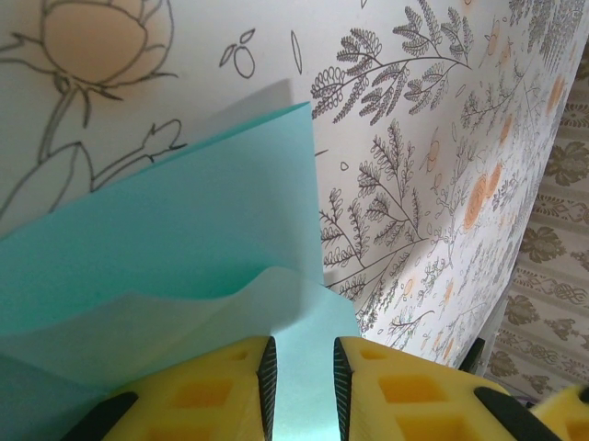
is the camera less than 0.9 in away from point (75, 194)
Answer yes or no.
No

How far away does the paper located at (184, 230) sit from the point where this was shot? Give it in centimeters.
About 6.6 cm

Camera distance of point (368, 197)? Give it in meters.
About 0.118 m

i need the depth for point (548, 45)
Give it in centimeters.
About 26.9 cm

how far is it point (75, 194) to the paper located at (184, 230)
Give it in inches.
About 0.8 in

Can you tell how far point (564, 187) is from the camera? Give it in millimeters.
About 546 mm

